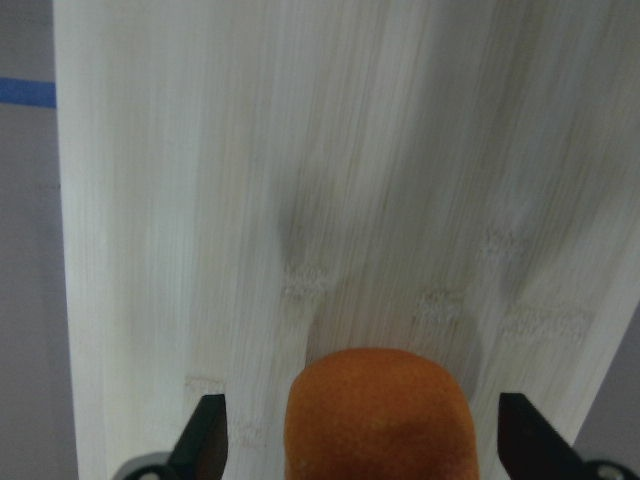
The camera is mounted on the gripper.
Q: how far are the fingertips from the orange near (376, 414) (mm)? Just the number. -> 14
